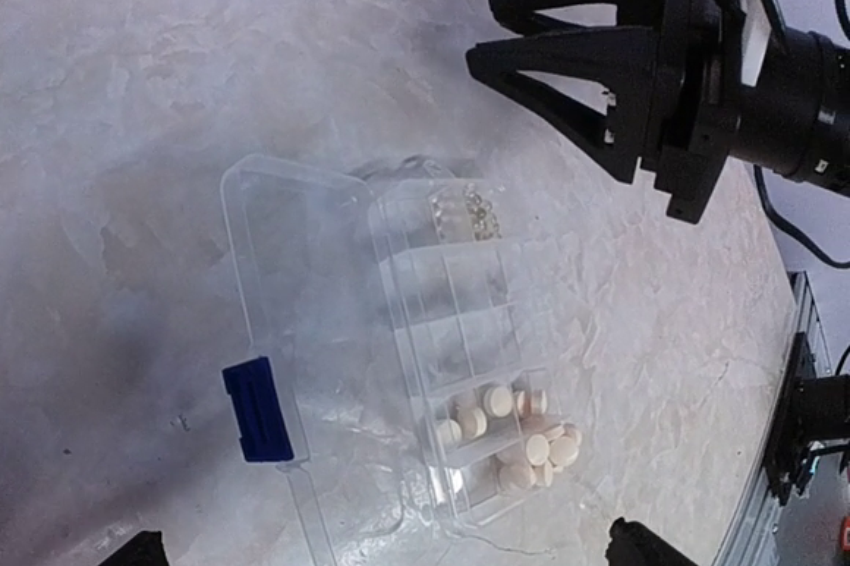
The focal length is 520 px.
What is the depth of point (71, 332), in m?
0.133
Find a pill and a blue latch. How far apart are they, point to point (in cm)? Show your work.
Pill: at (496, 401), depth ≈ 20.6 cm
Blue latch: at (249, 381), depth ≈ 11.9 cm
Offset in the image plane ≈ 8.0 cm
Depth offset = 20.6 − 11.9 = 8.7 cm
Total distance = √(offset in the image plane² + depth offset²) = √(8.0² + 8.7²) = 11.8 cm
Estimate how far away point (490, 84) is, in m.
0.192
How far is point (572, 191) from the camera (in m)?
0.259
